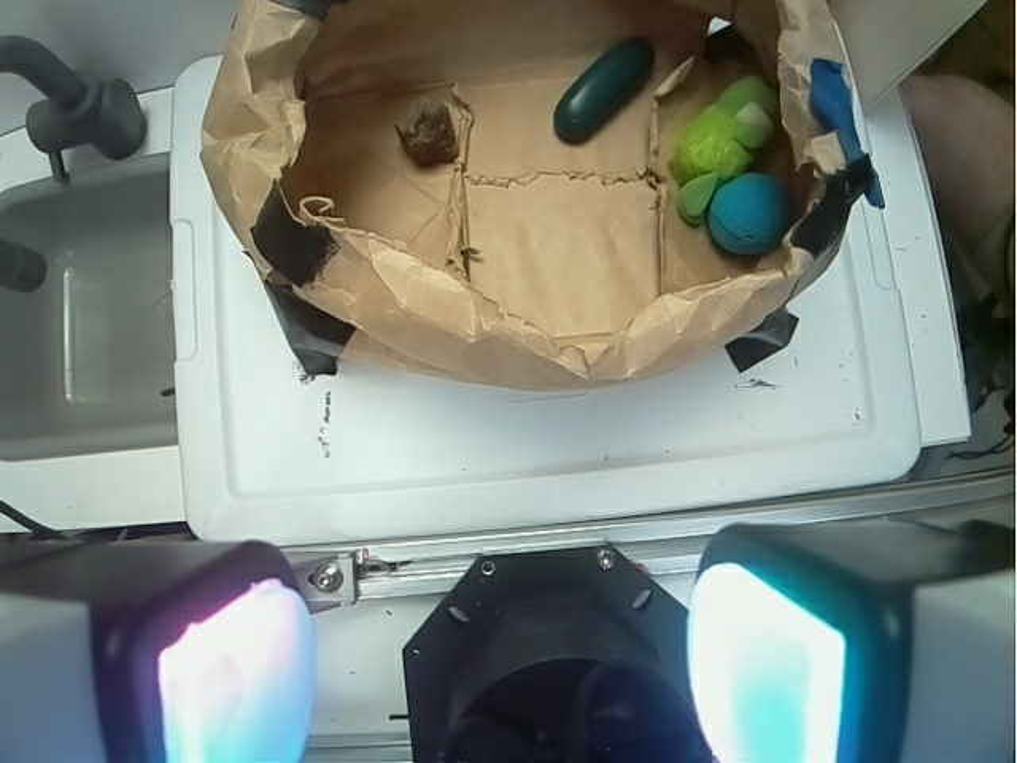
the dark green capsule_width = 2.7 cm
the green animal est. width = 3.7 cm
the blue ball width, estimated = 3.9 cm
depth to the dark green capsule = 27.7 cm
the green animal estimated length = 6.5 cm
